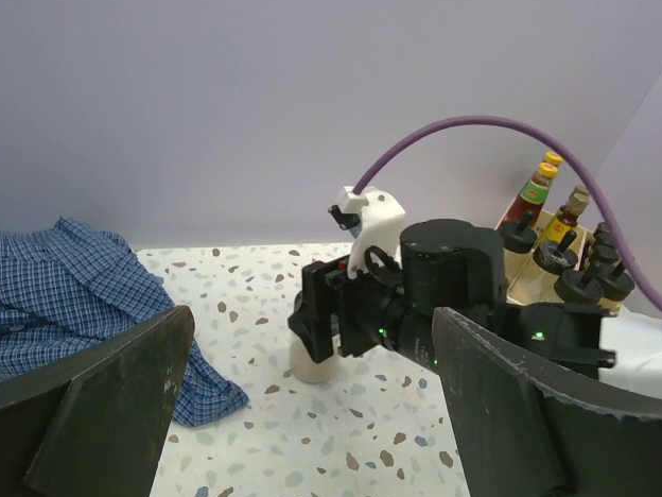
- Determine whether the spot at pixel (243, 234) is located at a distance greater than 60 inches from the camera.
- No.
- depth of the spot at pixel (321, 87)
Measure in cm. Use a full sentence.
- The camera sees the spot at pixel (321, 87) at a depth of 59 centimetres.
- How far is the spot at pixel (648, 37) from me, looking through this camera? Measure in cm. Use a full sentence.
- The camera sees the spot at pixel (648, 37) at a depth of 70 centimetres.
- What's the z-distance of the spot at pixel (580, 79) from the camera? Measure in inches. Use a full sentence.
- The camera is separated from the spot at pixel (580, 79) by 28 inches.
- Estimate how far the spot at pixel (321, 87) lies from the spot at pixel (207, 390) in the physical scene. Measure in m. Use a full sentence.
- The spot at pixel (321, 87) lies at a distance from the spot at pixel (207, 390) of about 0.42 metres.
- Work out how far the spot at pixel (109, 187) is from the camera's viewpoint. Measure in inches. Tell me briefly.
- The spot at pixel (109, 187) sits 23 inches from the camera.
